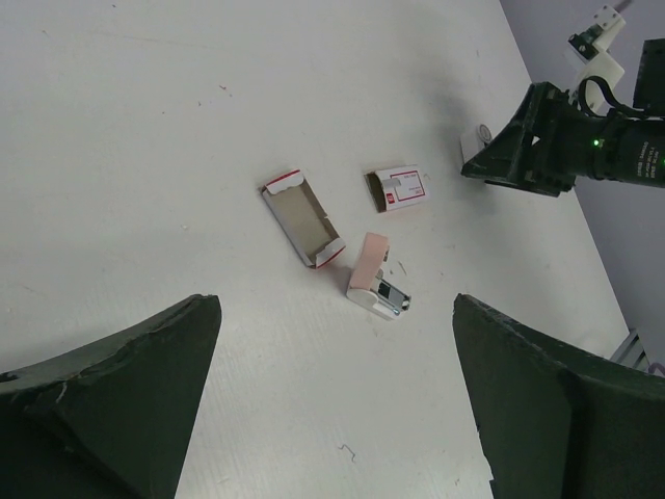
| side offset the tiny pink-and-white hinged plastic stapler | Right by 1.1 in |
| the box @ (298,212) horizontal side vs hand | Left |
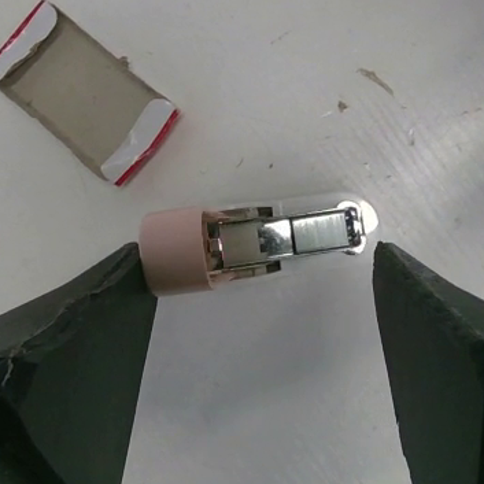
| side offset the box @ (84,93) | Left by 2.9 in |
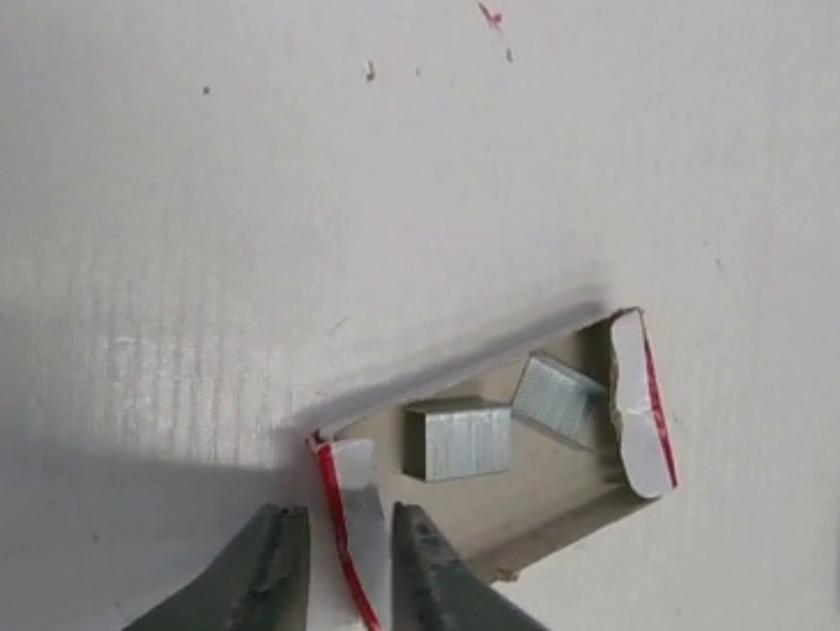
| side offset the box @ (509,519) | Right by 1.3 in |
